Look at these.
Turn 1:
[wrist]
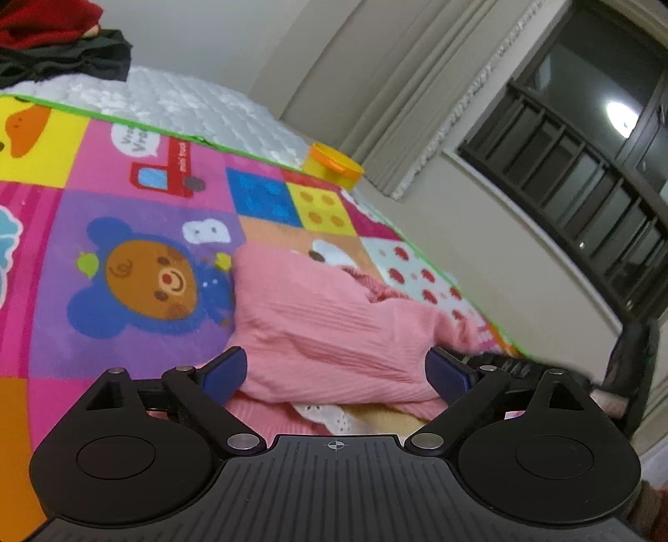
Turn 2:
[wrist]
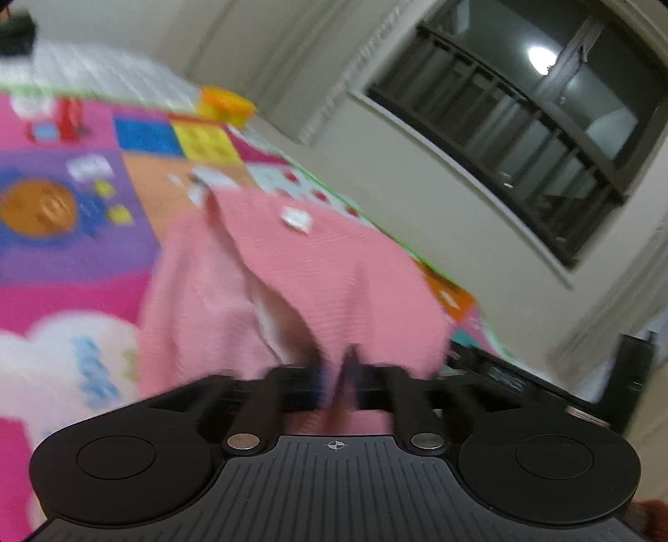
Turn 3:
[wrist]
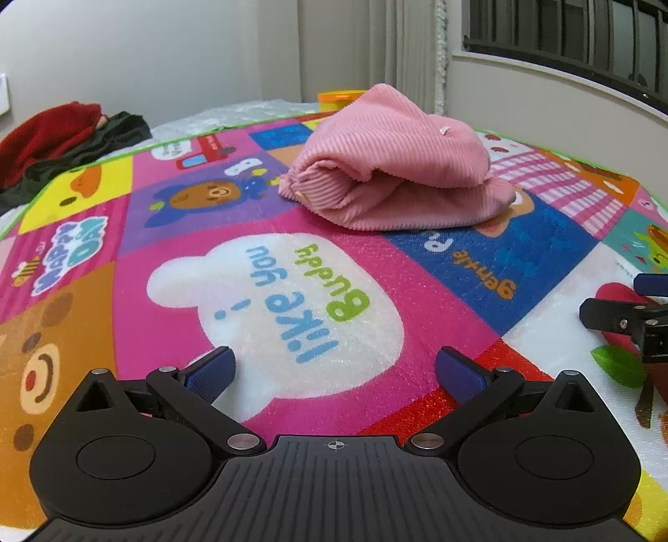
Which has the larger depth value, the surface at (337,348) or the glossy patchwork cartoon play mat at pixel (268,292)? The more distant is the glossy patchwork cartoon play mat at pixel (268,292).
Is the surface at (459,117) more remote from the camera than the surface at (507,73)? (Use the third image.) Yes
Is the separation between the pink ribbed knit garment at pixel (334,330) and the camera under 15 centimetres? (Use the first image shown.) No
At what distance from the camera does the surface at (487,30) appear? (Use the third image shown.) 105.2 centimetres.
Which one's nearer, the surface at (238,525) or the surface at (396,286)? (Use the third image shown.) The surface at (238,525) is the nearer one.
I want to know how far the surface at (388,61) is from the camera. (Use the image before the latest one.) Looks like 128.0 centimetres.
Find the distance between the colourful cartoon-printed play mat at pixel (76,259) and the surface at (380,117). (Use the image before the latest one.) Around 145.0 centimetres, point to point.
